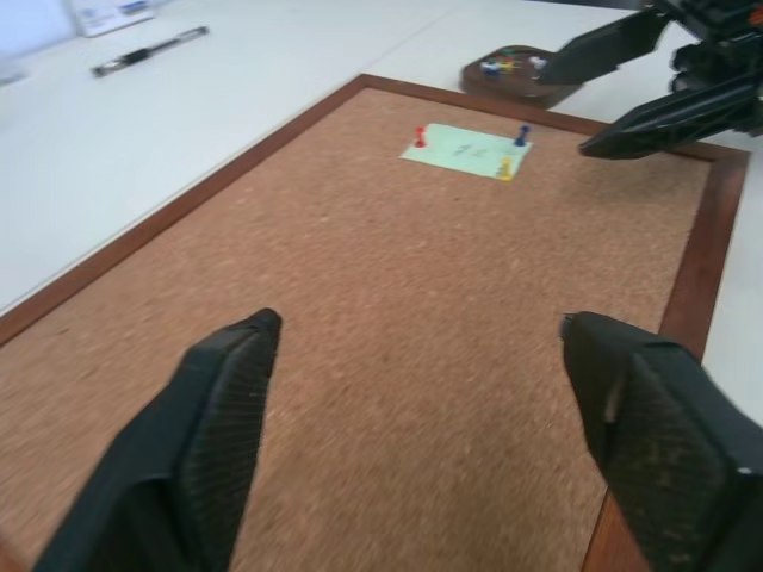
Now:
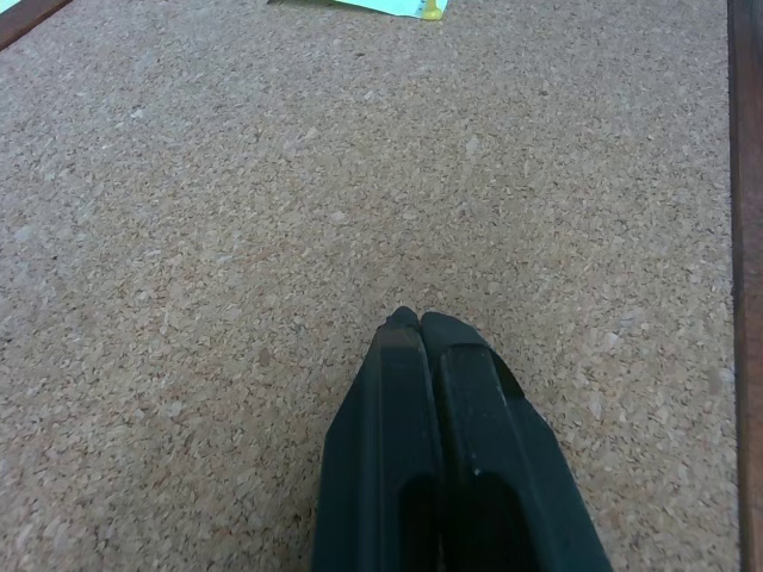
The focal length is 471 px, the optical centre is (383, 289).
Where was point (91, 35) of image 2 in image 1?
[297, 166]
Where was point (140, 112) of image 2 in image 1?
[325, 218]
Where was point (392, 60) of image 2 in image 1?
[476, 205]
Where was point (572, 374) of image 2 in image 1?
[544, 391]
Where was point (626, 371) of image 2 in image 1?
hidden
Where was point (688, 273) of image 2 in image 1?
hidden
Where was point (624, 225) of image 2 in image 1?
hidden
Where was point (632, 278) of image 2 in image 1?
hidden
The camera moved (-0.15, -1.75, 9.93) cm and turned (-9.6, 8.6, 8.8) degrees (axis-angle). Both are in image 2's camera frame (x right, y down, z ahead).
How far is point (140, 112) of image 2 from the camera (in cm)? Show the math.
Match in image 1: (325, 218)
Lens distortion: small
Without the rotation = (325, 218) rotated by (9.6, -8.6, -8.8) degrees = (230, 147)
Parallax in x = 230 - 140 = 90 px
Pixels from centre = 230 - 383 = -153 px
Depth = (focal length * move right - pixels from centre * move ahead) / parallax = (471 * (-0.15) - (-153) * 9.93) / 90 = (-70.65 - (-1519.29)) / 90 = 1448.64 / 90 = 16.1 cm
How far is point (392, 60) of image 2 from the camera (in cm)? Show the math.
Match in image 1: (476, 205)
Lens distortion: small
Without the rotation = (476, 205) rotated by (9.6, -8.6, -8.8) degrees = (386, 114)
Parallax in y = 114 - 60 = 54 px
Pixels from centre = 114 - 289 = -175 px
Depth = (focal length * move down - pixels from centre * move ahead) / parallax = (471 * (-1.75) - (-175) * 9.93) / 54 = (-824.25 - (-1737.75)) / 54 = 913.5 / 54 = 16.9 cm
